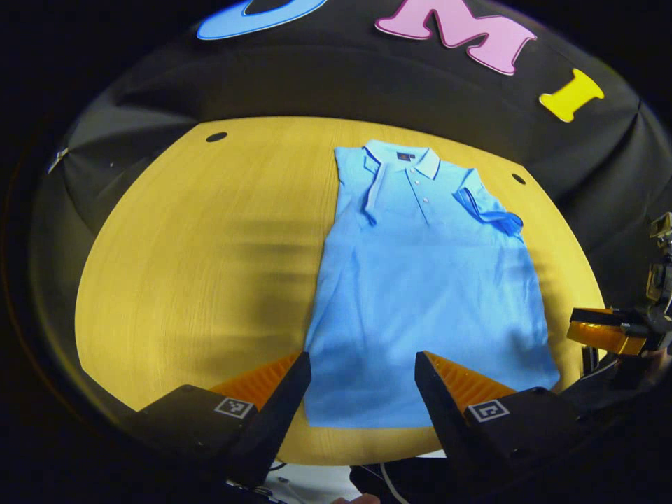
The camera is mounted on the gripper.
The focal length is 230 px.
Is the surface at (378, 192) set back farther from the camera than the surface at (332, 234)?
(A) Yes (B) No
(A)
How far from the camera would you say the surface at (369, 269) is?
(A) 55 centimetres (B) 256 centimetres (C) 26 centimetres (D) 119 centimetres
(C)
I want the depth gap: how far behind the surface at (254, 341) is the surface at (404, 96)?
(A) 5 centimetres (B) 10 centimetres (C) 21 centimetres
(C)
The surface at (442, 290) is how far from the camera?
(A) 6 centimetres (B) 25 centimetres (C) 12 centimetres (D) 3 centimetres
(B)
